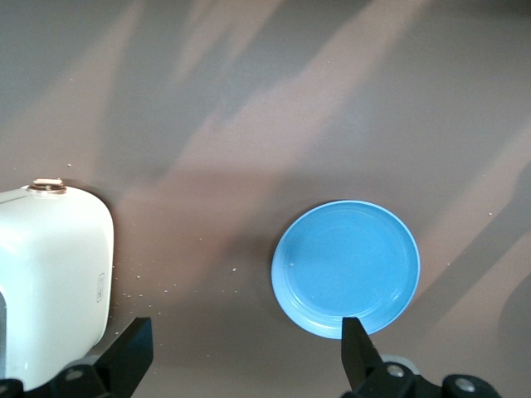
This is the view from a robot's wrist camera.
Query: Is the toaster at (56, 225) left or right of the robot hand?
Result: Left
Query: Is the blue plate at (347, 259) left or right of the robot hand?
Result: Right
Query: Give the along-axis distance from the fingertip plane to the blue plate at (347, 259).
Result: Approx. 11.1 in
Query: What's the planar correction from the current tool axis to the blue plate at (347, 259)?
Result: Right by 4.7 in and down by 1.6 in
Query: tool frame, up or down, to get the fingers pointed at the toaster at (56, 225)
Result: Up
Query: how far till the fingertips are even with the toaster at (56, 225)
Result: Approx. 6.2 in
